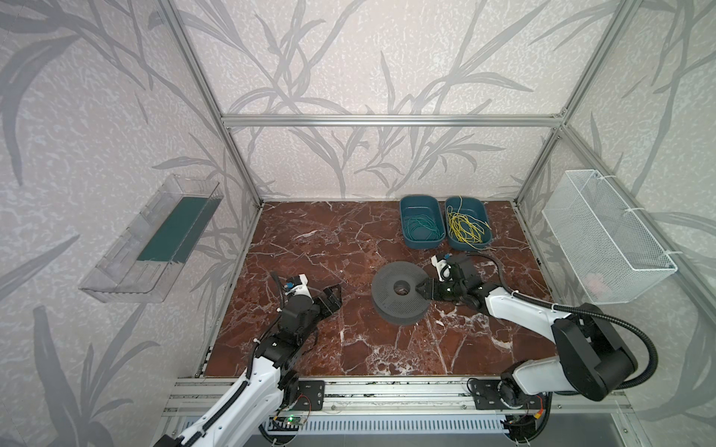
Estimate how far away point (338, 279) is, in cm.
98.9
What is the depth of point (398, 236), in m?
1.114
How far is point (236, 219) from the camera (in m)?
1.115
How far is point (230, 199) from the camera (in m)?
1.071
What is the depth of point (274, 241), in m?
1.098
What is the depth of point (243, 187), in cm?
116.4
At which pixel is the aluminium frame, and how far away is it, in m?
(249, 179), 1.157 m
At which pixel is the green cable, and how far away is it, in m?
(419, 231), 1.139 m
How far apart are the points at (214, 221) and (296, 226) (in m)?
0.297
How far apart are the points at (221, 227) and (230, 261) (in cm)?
14.1
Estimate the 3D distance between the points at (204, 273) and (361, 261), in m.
0.531
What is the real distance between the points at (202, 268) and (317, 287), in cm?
37.6
